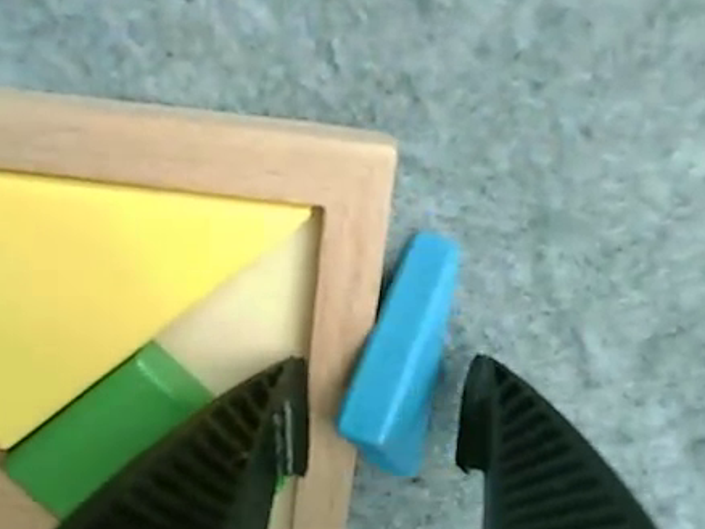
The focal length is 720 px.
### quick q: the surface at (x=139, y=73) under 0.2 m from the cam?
Yes

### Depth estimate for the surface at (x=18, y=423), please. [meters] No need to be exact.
About 0.12 m

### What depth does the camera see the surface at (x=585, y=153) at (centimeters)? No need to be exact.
About 11 cm

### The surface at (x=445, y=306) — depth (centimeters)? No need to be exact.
About 12 cm

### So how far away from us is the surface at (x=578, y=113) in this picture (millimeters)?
About 111 mm

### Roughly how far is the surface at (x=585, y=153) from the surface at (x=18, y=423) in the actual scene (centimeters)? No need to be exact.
About 10 cm

